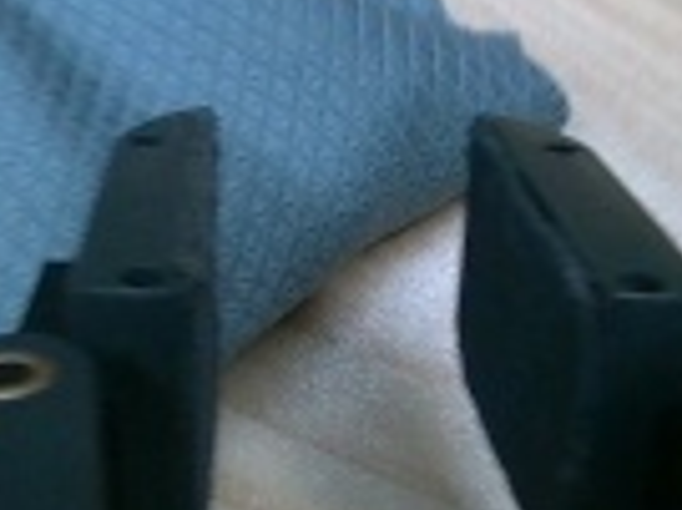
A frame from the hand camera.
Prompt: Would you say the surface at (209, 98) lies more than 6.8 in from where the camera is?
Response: no

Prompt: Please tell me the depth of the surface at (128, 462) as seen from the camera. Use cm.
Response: 7.7

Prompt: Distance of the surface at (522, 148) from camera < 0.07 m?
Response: no

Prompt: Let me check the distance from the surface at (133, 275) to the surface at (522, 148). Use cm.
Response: 3.8

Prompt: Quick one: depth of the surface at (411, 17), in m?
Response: 0.127

